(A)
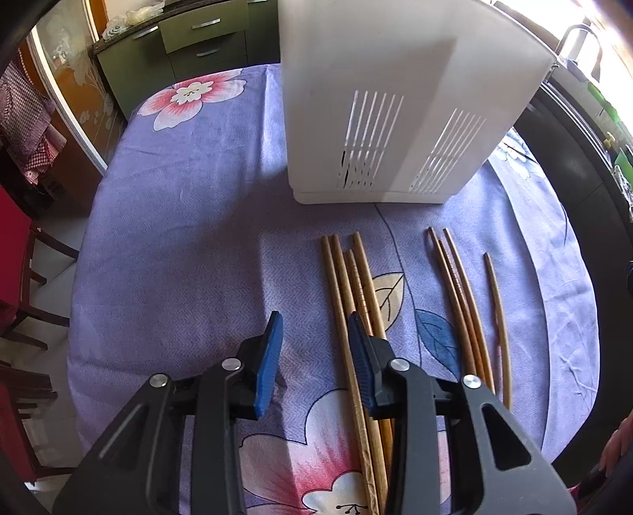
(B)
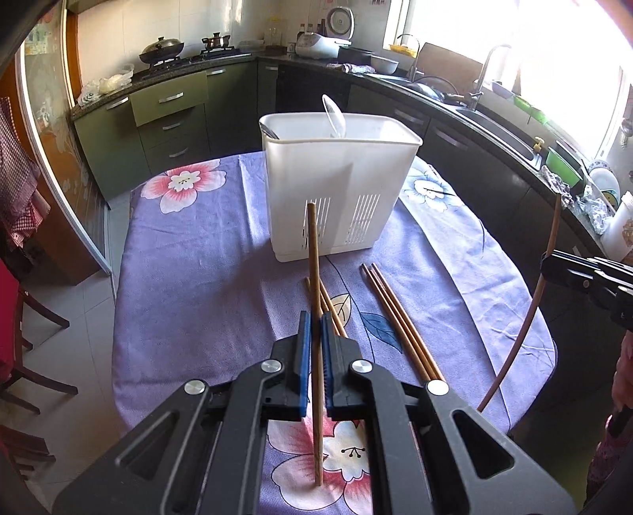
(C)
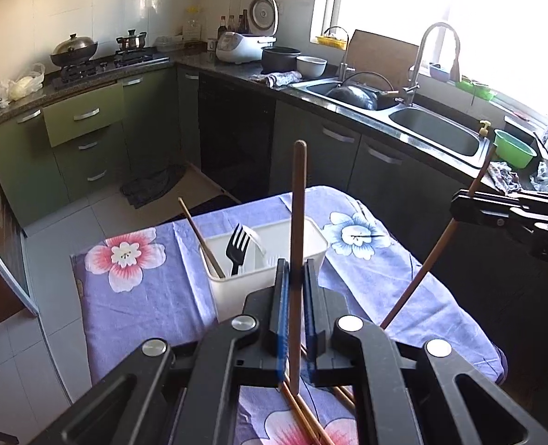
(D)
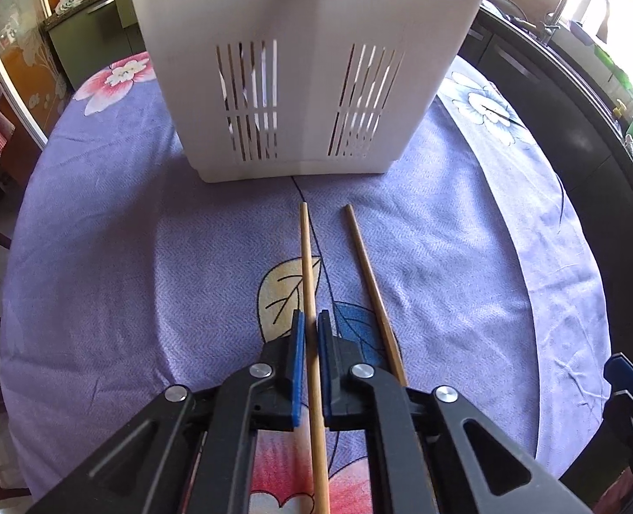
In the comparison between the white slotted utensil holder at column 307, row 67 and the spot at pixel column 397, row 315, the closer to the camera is the white slotted utensil holder at column 307, row 67.
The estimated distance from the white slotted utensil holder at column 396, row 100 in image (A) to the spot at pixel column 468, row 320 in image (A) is 15 cm.
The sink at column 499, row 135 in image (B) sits 75 cm from the camera.
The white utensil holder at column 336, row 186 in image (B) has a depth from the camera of 21 cm.
